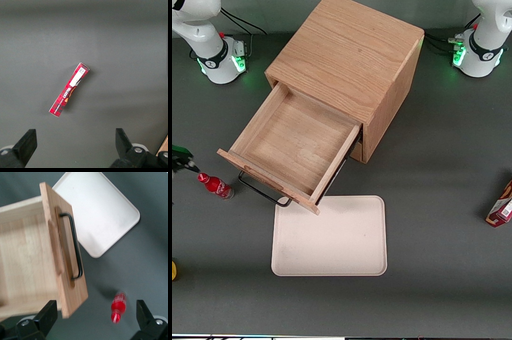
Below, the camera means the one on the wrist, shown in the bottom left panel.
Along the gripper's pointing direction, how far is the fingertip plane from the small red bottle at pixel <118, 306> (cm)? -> Approximately 27.2 centimetres.
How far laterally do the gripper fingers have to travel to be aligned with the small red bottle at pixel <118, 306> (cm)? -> Right 5.6 centimetres.
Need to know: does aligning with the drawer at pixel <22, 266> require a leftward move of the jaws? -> Yep.
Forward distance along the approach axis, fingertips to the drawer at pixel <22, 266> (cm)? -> Approximately 27.2 centimetres.
